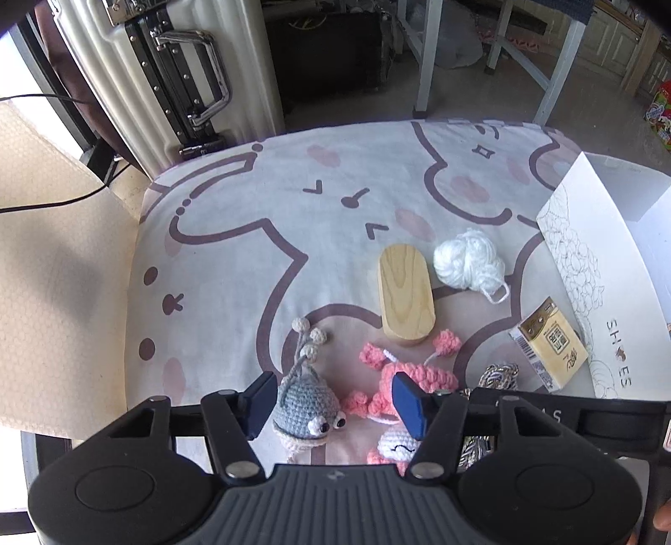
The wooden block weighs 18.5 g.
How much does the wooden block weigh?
The wooden block weighs 18.5 g.
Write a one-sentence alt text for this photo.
A black gripper with blue tips reaches over a printed cloth surface with crochet toys, yarn, a wooden block and boxes on it.
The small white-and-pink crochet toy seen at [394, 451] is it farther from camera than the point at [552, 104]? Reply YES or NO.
NO
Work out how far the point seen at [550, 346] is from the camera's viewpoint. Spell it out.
twenty-four centimetres
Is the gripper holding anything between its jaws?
No, its jaws are open.
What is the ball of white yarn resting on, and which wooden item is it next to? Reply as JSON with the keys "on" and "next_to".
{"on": "printed cloth surface", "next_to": "oval wooden block"}
